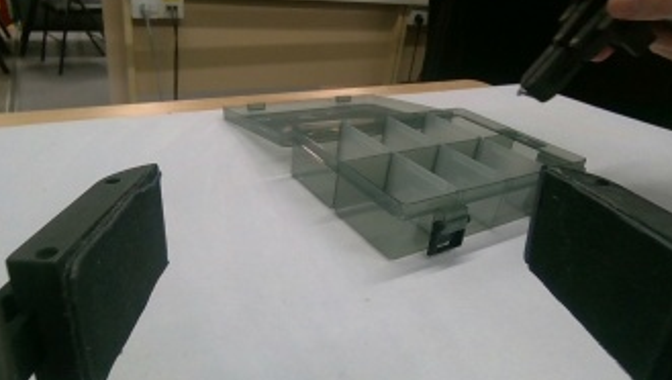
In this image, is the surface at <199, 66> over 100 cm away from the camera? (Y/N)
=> Y
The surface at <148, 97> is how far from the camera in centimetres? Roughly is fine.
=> 159 cm
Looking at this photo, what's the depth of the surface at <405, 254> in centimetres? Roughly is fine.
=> 28 cm
